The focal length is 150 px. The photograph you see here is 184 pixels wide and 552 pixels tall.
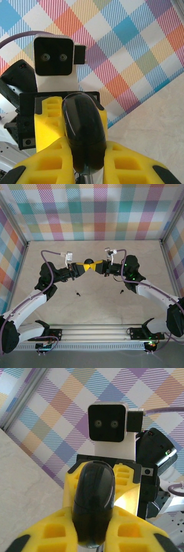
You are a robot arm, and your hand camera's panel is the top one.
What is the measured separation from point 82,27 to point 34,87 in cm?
47.8

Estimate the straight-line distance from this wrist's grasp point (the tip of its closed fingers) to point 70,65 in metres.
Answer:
0.100

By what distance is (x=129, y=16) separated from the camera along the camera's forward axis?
25.15 inches

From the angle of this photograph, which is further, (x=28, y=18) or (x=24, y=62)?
(x=28, y=18)

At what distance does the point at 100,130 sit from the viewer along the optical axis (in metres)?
0.077

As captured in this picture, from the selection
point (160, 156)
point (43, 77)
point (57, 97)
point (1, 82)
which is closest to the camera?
point (57, 97)

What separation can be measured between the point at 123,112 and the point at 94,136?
712mm

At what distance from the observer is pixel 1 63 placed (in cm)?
62.4

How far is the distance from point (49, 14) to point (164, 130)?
1.989ft

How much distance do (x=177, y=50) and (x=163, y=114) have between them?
0.345m

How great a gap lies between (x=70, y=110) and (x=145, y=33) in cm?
69.0

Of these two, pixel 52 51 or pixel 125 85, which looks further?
pixel 125 85

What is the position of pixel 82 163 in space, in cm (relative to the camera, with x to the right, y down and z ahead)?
(-0.5, 3.7, 7.8)

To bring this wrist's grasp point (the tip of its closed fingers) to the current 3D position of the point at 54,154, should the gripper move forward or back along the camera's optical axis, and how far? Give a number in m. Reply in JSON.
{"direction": "back", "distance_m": 0.020}

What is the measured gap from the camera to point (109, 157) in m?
0.070

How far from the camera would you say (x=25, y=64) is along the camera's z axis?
22.9 centimetres

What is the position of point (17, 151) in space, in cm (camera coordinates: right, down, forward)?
(-22.3, 17.9, 43.6)

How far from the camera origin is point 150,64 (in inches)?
27.97

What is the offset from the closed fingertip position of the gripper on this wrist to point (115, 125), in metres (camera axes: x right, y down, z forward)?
(0.108, 0.119, 0.604)

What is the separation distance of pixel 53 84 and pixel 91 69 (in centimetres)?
51.2

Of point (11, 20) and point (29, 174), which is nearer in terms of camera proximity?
point (29, 174)

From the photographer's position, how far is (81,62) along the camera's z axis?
182 millimetres

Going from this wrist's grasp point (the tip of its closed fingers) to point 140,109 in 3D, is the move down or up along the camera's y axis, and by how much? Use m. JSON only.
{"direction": "down", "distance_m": 0.041}

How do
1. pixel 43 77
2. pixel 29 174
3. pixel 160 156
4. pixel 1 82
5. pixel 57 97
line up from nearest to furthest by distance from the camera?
pixel 29 174 < pixel 57 97 < pixel 43 77 < pixel 1 82 < pixel 160 156

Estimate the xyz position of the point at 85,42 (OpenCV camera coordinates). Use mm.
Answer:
(-26, -214, 644)

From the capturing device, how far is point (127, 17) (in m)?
0.639

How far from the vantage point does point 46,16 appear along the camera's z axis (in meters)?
0.597
